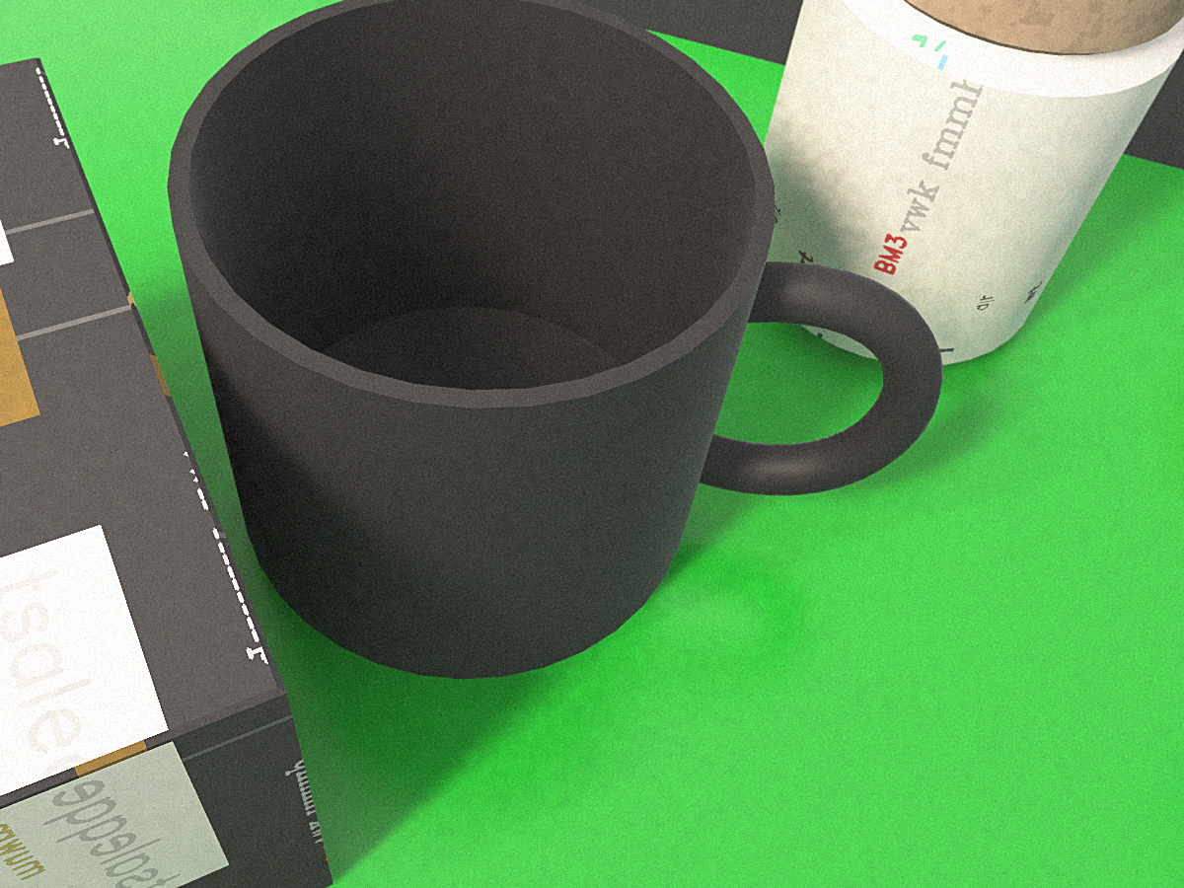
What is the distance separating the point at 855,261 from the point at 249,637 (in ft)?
0.527

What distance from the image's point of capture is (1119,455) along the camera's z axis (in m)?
0.279

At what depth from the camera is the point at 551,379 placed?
0.271m

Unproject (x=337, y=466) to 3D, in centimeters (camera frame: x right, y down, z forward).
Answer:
(-3.7, 0.3, 18.2)

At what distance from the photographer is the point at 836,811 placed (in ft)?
0.739

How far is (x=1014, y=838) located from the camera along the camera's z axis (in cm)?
22.6

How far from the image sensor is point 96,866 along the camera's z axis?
0.159 metres

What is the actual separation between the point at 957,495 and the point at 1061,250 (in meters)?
0.056

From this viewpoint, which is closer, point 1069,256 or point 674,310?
point 674,310

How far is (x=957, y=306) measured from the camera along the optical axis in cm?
26.5

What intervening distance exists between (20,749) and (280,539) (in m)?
0.080

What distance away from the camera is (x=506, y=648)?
224mm

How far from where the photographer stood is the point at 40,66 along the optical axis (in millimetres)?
202

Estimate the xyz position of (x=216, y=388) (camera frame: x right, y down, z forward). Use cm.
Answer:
(-6.0, -0.9, 19.9)

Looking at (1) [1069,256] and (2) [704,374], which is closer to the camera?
(2) [704,374]

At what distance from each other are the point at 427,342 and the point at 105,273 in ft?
0.331

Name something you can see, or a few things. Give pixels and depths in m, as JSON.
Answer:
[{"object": "mug", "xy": [494, 271], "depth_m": 0.271}]

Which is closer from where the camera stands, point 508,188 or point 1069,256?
point 508,188
